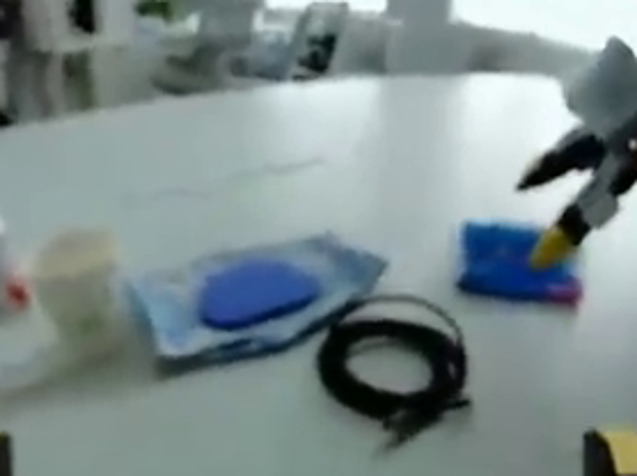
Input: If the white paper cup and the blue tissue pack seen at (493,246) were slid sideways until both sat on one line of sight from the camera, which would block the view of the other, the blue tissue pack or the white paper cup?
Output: the white paper cup
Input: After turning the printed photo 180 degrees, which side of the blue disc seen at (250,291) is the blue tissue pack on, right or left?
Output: left
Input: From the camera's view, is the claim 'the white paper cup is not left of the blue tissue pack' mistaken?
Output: yes
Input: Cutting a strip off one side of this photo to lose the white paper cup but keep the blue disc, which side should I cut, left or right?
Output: left
